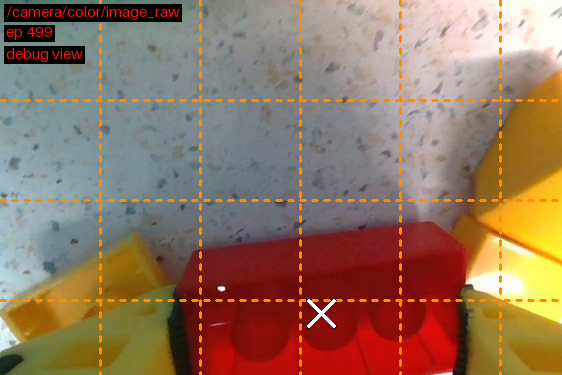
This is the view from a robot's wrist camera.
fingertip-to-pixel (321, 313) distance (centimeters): 1
